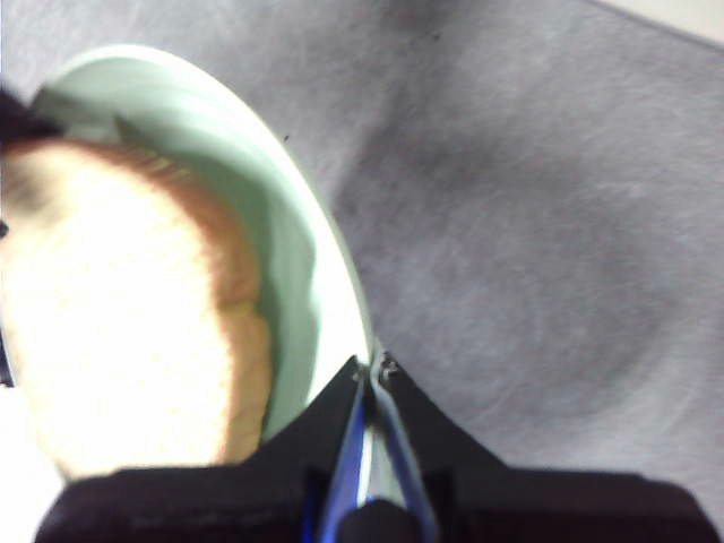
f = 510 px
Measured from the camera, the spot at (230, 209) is 17.5 centimeters away.
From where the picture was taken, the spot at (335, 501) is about 8.0 centimeters away.
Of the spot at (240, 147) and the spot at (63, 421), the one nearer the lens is the spot at (240, 147).
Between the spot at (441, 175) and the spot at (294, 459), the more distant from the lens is the spot at (441, 175).
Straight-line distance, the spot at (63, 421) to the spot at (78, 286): 5.8 centimeters.
